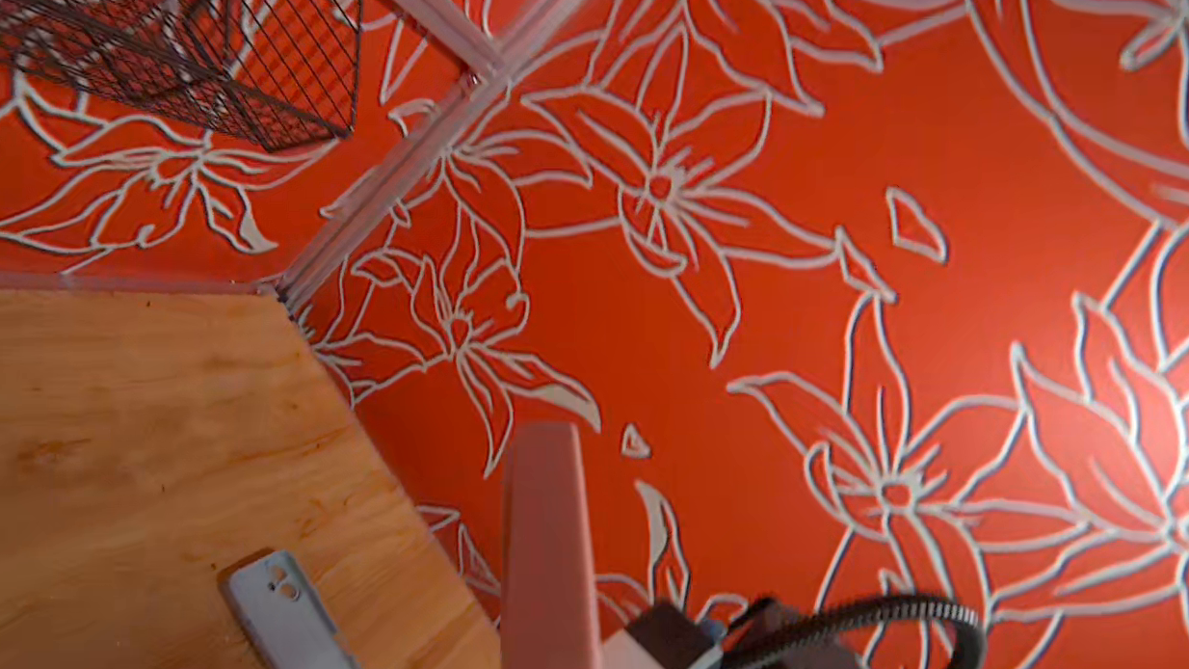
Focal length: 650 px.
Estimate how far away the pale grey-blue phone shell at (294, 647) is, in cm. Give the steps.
Real size: about 7.0 cm
Opposite edges: (266, 664), (334, 625)
Size in pixels = sqrt((334 - 266)^2 + (664 - 625)^2) = 78 px
Depth = focal length * real size / size in pixels = 650 * 7.0 / 78 = 58.3 cm
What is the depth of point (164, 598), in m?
0.487
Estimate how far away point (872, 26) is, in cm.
66.6
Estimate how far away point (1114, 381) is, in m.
0.625
